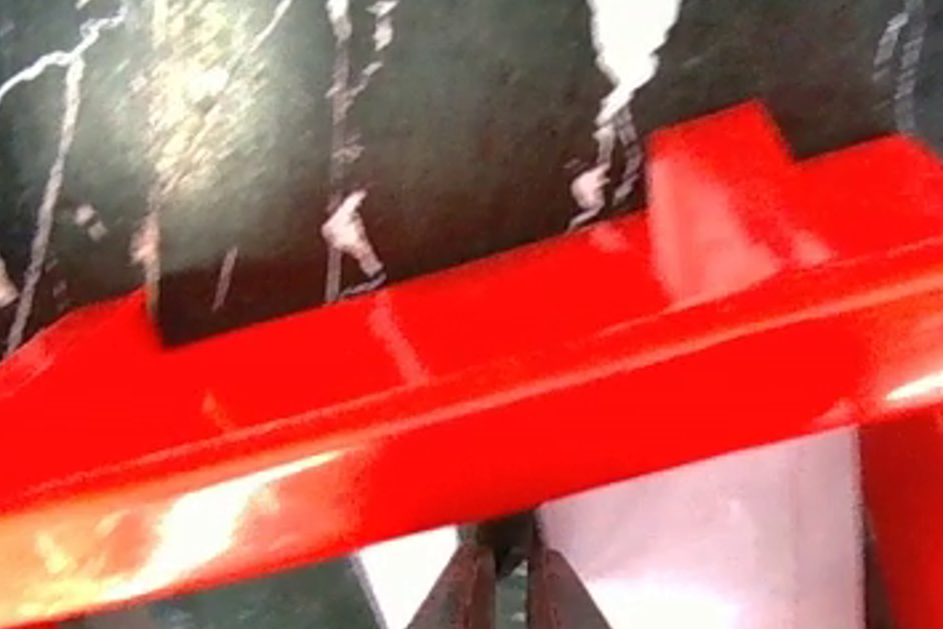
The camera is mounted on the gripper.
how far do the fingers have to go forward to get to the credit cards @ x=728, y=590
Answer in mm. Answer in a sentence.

The approach depth from the fingertips to the credit cards @ x=728, y=590 is about 9 mm.

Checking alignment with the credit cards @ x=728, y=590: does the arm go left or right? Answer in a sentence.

Relative to my fingers, the credit cards @ x=728, y=590 is on my right.

